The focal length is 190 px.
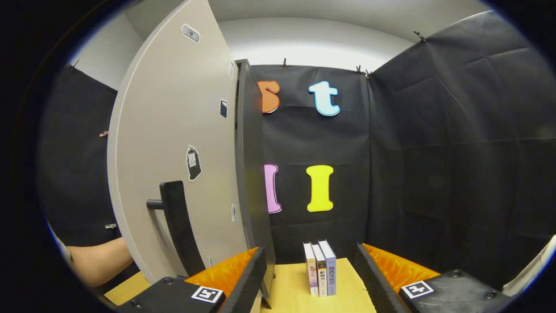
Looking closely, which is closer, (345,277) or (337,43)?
(345,277)

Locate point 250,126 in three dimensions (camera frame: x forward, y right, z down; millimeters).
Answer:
(501, -78, -94)

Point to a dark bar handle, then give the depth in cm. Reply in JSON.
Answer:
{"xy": [179, 228], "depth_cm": 11.7}

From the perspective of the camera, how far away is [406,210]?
672 millimetres

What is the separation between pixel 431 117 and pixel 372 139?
1.439 ft

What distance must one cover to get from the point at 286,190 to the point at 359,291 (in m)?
0.651

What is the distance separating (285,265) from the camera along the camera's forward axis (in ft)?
2.378

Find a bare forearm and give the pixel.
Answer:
[96, 259]

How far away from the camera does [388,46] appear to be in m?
1.096

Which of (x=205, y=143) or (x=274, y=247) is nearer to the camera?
(x=205, y=143)

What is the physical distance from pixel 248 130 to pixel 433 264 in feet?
3.043

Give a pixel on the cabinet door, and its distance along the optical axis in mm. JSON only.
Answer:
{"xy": [181, 150], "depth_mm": 194}

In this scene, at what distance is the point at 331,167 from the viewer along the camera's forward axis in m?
0.958

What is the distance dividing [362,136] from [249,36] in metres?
1.134

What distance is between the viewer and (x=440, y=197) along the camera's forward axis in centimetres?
48.3

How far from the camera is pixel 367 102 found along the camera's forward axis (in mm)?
997

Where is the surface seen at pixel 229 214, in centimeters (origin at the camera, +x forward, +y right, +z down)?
(32.3, -9.5, 12.3)

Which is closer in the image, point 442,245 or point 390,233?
point 442,245

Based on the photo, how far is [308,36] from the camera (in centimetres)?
107.4

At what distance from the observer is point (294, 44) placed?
1060 millimetres
